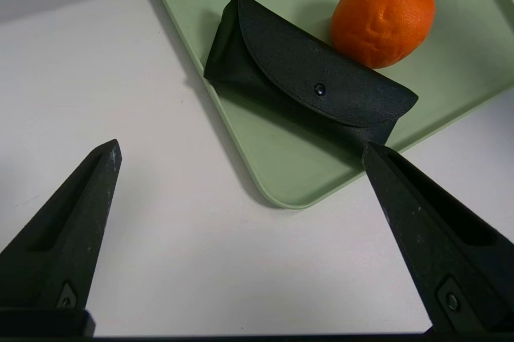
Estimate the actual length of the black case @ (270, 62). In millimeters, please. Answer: It comes to about 159 mm.
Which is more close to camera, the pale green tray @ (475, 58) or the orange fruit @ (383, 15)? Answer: The orange fruit is nearer the lens.
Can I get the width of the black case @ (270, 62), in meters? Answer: Best guess: 0.063 m.
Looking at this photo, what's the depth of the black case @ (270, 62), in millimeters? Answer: Its depth is about 237 mm.
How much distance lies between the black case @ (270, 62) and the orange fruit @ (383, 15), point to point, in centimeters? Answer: The distance is about 9.3 cm.
